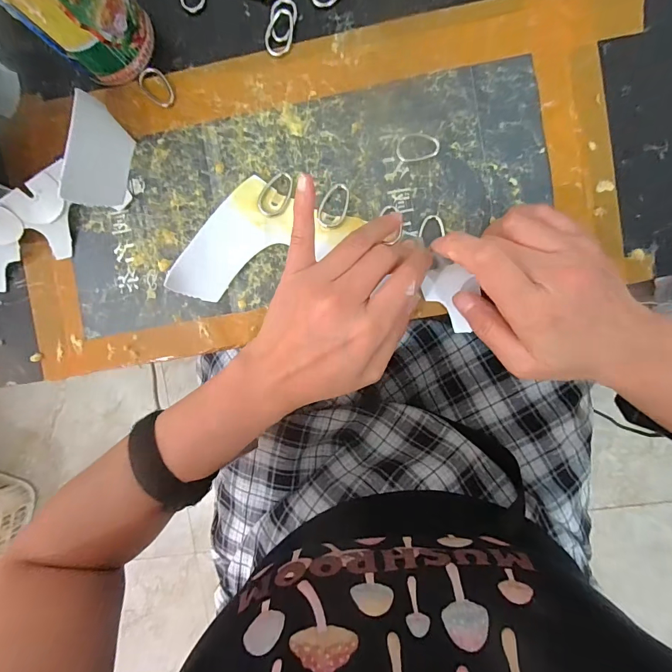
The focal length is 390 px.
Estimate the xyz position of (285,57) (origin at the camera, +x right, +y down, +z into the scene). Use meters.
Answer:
(-0.037, -0.203, 0.282)

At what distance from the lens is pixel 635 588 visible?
1.015m

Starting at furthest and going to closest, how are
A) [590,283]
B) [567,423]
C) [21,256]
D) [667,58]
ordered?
1. [567,423]
2. [21,256]
3. [667,58]
4. [590,283]

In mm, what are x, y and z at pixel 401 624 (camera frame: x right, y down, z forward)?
(33, 145, 195)

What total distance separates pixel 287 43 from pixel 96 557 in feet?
1.274

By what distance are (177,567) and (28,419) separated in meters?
0.634

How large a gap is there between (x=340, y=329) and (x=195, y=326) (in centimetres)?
12.9

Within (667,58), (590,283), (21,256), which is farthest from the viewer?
(21,256)

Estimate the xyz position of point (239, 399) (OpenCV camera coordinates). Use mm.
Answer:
(-64, 42, 258)

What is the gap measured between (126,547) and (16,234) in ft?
0.813

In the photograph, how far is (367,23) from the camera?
275 mm

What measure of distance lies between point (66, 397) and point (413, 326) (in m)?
1.134

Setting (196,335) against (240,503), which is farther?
(240,503)

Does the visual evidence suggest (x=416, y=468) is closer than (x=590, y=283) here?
No

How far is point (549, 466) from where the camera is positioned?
38.9 centimetres

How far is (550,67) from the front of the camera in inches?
10.22

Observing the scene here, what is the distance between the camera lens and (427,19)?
267 millimetres

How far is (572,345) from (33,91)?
0.423 m

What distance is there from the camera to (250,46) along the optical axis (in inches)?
11.12

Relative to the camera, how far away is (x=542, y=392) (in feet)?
1.298

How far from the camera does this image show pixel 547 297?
209 mm

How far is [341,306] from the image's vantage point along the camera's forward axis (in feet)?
0.723

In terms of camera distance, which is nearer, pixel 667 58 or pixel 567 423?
pixel 667 58
